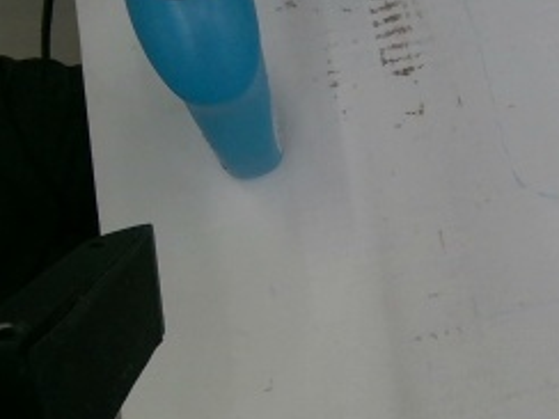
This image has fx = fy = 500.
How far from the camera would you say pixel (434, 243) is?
34.7 cm
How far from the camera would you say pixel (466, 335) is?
33.3 cm
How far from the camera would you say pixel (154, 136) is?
38.0 cm
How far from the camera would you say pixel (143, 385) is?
34.7 cm
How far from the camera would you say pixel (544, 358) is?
32.5 cm
